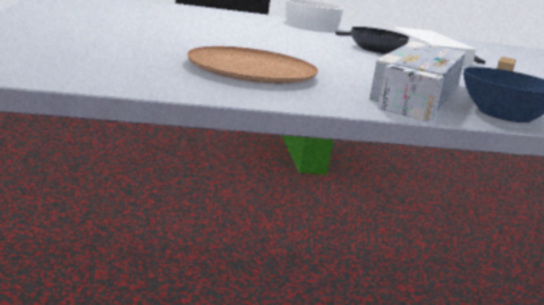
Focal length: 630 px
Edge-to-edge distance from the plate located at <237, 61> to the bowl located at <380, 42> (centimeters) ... 26.9 centimeters
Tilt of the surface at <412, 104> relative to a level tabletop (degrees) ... 90 deg
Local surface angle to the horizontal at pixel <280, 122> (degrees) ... 90 deg
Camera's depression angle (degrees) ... 20 deg
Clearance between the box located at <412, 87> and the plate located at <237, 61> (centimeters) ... 11.4 centimeters
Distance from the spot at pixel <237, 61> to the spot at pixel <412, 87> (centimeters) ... 30.0 centimeters
